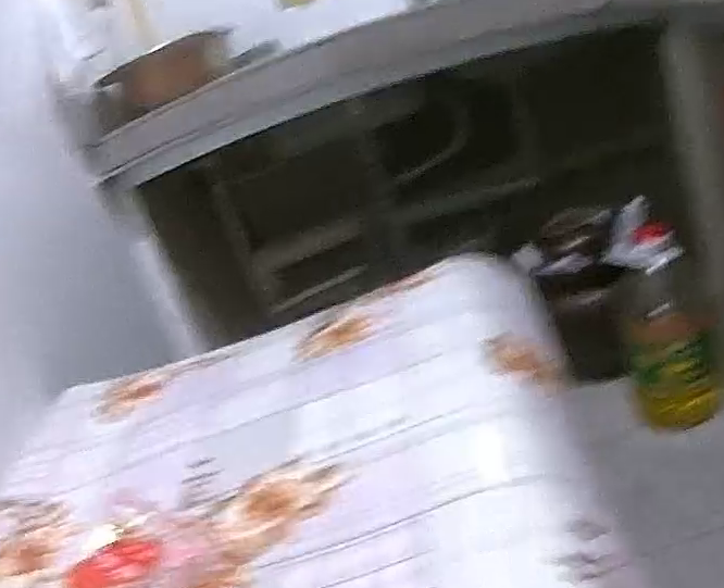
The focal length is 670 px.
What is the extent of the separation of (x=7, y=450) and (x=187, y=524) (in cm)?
40.4

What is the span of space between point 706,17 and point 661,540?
2.432ft

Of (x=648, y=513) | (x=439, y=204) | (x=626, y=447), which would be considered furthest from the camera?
(x=439, y=204)

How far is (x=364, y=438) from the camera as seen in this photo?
499 millimetres

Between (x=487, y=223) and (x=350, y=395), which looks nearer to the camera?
(x=350, y=395)

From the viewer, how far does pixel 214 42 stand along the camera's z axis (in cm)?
135.2

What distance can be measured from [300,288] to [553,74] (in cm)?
83.5

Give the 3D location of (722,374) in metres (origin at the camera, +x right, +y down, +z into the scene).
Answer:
(0.621, 0.128, 1.030)

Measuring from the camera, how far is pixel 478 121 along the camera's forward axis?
1.44 m

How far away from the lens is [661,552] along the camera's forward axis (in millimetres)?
816

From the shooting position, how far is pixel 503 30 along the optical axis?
1.08 meters

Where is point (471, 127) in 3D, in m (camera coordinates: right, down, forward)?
(0.229, -0.374, 1.447)

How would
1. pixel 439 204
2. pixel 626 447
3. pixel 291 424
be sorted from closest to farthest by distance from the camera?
pixel 291 424
pixel 626 447
pixel 439 204

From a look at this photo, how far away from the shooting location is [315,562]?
0.39 m

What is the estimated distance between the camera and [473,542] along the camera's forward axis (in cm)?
34.9

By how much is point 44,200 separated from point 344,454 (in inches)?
31.24

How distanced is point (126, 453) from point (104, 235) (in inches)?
25.51

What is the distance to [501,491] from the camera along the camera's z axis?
380 mm

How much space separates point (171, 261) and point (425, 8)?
0.69 m

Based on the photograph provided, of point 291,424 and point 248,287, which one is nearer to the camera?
point 291,424

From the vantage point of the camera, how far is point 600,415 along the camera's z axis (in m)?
1.16

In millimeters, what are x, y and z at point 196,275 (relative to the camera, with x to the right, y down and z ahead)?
(-370, -49, 1456)

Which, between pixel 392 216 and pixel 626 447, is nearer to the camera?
pixel 626 447
